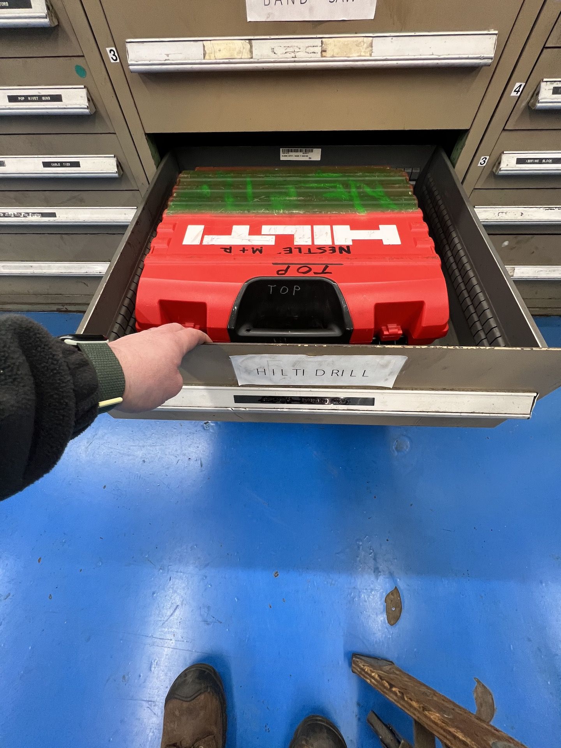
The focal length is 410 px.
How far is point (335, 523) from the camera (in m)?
0.807
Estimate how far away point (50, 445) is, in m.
0.399
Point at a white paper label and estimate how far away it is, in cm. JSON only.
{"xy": [316, 370], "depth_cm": 53.3}
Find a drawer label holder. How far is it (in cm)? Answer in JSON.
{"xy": [312, 51], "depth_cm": 57.0}
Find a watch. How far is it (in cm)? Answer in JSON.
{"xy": [102, 367], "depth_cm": 42.7}
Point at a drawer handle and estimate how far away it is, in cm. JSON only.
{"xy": [364, 397], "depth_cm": 59.5}
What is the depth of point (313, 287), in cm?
57.8
